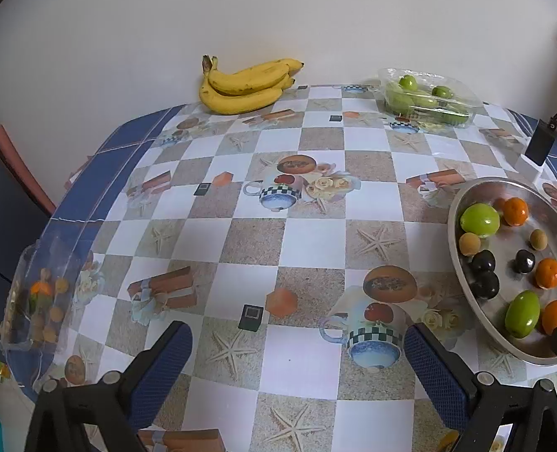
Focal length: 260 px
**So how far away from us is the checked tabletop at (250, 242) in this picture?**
27.7 centimetres

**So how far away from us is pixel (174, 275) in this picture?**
26.9 centimetres

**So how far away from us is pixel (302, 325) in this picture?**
21.0 centimetres

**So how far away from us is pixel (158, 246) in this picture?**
30.0 centimetres

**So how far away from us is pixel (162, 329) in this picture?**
23.1 centimetres

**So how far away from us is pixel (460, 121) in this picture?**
33.7 centimetres

